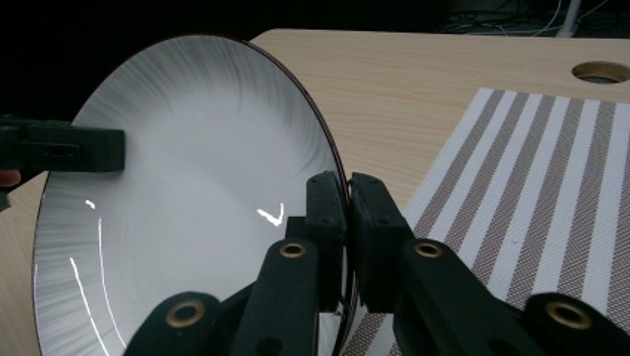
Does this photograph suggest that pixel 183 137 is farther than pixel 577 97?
No

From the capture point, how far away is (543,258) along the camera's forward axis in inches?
8.09

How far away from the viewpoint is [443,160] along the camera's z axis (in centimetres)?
28.7

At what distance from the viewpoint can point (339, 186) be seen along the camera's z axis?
0.10 metres

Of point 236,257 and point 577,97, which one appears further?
point 577,97

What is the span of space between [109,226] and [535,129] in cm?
34.4

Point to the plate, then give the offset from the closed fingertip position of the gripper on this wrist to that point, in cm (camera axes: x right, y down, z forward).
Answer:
(201, 165), offset (-6.8, -1.3, 5.7)

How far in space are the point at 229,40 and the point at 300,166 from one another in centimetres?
5.6

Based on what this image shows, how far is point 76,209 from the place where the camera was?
7.13 inches

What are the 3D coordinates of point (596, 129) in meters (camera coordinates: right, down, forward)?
(0.243, -0.041, 0.276)

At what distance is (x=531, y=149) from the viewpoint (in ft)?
0.91

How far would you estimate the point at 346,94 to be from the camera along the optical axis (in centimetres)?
40.7

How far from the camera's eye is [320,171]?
0.376 feet

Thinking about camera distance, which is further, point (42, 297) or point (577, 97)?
point (577, 97)

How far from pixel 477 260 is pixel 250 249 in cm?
15.4

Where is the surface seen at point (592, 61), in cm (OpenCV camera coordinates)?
(30.4, -12.7, 35.1)

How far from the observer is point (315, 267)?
65 millimetres

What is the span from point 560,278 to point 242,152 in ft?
0.66
